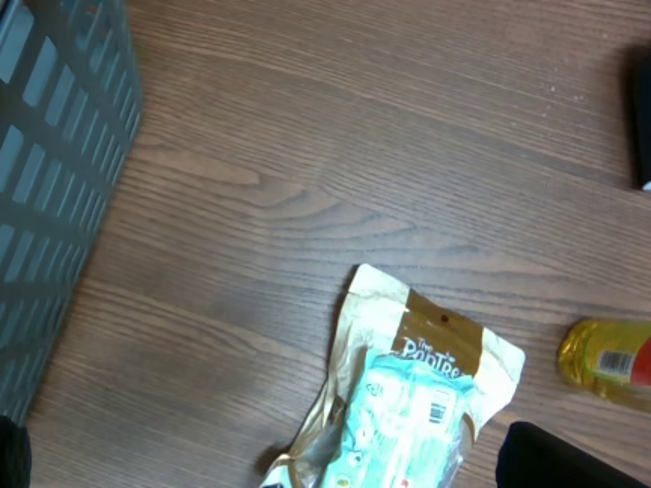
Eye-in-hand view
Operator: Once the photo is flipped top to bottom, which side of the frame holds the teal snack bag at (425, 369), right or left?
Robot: right
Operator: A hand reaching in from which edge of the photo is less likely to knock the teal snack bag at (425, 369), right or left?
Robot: left
